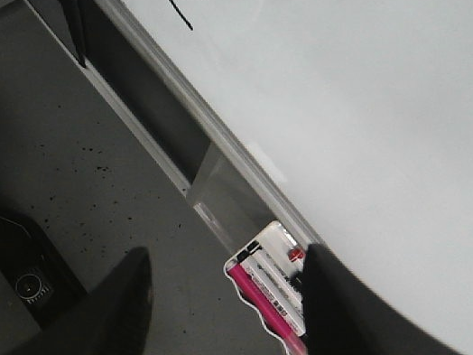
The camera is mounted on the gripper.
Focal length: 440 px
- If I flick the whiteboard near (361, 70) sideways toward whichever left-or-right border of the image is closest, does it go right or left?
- right
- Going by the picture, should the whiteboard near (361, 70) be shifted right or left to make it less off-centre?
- left
